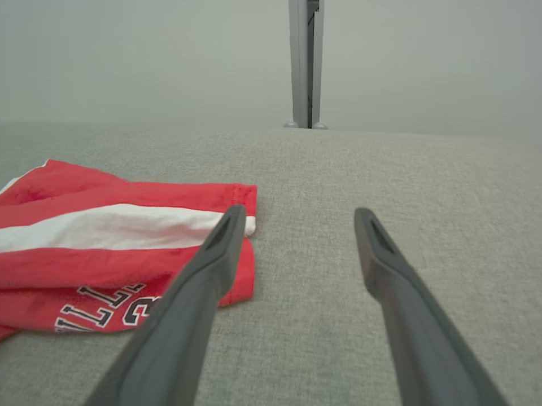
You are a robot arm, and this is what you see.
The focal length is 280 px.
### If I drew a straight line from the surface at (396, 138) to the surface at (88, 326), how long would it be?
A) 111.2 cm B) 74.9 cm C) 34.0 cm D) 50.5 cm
C)

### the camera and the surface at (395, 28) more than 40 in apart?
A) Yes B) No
B)

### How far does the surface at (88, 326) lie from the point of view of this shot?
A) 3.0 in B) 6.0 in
B)

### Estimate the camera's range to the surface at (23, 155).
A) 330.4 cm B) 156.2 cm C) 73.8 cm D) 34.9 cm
D)

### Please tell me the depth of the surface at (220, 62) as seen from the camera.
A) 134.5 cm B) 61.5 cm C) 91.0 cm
B)

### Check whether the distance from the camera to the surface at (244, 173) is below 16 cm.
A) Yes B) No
B)

